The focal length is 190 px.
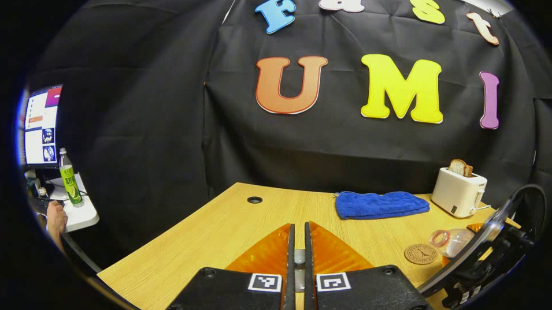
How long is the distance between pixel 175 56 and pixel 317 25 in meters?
0.663

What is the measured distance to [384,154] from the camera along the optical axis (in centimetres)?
57.7

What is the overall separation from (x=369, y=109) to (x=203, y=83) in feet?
2.427

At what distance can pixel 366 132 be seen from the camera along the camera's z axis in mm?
600

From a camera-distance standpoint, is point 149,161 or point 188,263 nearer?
point 188,263

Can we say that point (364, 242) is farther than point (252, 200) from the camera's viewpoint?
No

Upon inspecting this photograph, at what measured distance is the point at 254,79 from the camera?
2.459 feet

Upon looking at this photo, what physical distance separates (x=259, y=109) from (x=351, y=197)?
52.1 cm

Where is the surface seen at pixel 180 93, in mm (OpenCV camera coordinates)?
(-426, -294, 686)

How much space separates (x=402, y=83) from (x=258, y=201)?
71.8 centimetres

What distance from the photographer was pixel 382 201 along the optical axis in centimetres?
51.9

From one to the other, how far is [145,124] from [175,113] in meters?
0.146

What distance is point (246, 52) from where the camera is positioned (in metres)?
0.749

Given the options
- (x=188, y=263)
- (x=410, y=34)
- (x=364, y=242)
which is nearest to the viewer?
(x=188, y=263)

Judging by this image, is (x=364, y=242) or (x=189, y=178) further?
(x=189, y=178)

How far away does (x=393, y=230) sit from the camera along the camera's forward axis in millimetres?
389

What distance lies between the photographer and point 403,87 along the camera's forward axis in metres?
0.525

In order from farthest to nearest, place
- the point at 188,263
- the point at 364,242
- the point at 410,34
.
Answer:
the point at 410,34 > the point at 364,242 > the point at 188,263

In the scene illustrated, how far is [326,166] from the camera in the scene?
0.662 metres

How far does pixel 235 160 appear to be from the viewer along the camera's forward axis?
31.96 inches

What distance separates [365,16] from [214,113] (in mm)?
882

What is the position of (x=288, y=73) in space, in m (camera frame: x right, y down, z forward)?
(0.044, -0.383, 0.698)

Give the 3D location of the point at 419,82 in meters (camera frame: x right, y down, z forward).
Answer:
(0.534, -0.313, 0.493)
